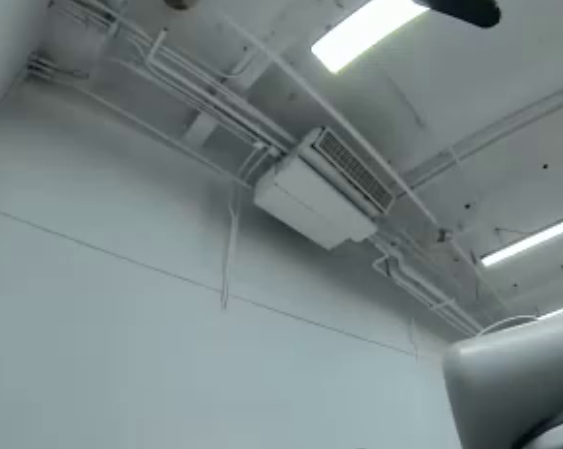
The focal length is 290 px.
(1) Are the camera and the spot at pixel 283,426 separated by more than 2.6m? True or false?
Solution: false
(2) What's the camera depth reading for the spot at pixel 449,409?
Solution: about 2.75m
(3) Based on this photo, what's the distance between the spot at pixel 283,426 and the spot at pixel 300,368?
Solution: about 0.44m
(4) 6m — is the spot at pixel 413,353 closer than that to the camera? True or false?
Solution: true
